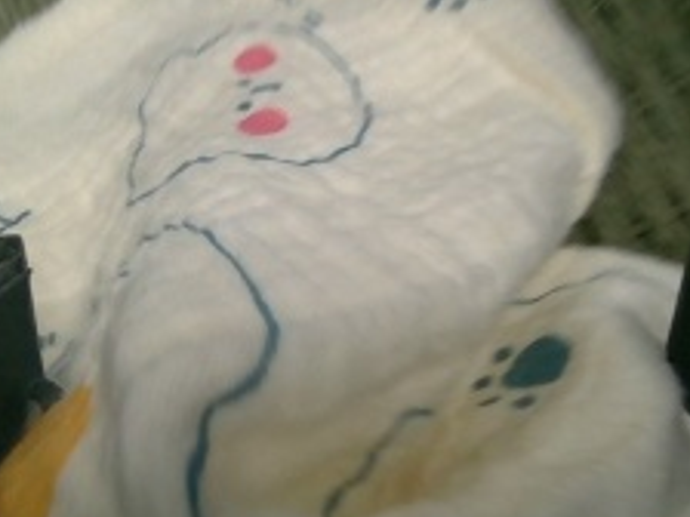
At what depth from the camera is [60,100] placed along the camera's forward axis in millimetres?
159

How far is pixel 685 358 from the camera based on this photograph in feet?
0.298

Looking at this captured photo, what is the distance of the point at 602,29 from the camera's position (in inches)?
6.56

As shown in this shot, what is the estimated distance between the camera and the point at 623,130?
0.161 m

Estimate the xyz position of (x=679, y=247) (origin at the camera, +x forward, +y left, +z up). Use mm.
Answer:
(157, -76, 2)

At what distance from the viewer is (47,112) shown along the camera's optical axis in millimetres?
158

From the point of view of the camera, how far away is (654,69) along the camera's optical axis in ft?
0.539

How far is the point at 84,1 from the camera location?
0.163m

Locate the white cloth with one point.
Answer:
(331, 312)

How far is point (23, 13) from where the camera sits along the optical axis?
168 millimetres

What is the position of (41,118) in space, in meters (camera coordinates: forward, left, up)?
(0.157, 0.073, 0.034)
